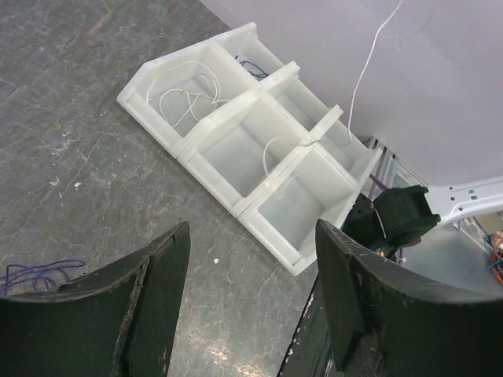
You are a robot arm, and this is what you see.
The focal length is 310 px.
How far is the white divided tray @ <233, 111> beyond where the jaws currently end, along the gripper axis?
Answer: Looks like 31 centimeters.
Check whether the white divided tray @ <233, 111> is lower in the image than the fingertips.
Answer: No.
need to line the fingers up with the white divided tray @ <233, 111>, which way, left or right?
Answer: Easy: left.
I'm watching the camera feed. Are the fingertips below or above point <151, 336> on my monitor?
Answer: In the picture, the fingertips are above point <151, 336>.
